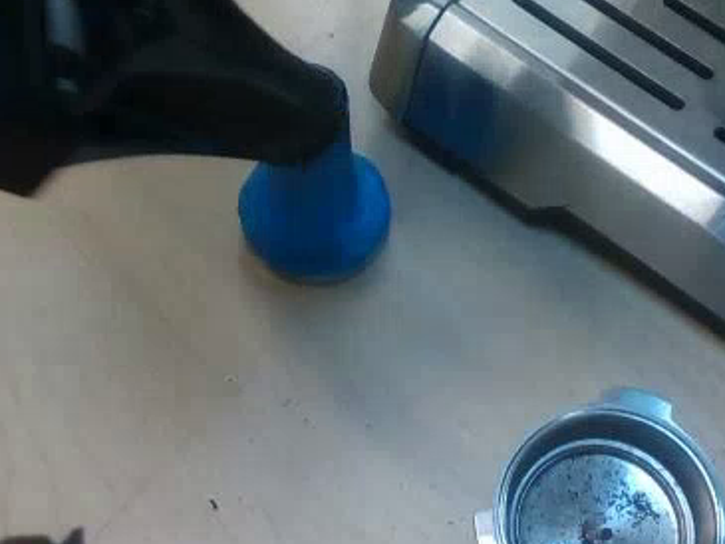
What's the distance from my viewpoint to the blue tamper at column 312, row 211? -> It's about 38.5 cm away.
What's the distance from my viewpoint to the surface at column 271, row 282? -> It's about 40.8 cm away.
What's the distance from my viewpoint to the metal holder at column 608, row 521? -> It's about 31.9 cm away.
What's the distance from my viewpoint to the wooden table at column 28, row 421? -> It's about 38.4 cm away.
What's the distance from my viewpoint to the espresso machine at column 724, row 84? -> It's about 37.7 cm away.
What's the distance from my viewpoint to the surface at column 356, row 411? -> It's about 38.5 cm away.
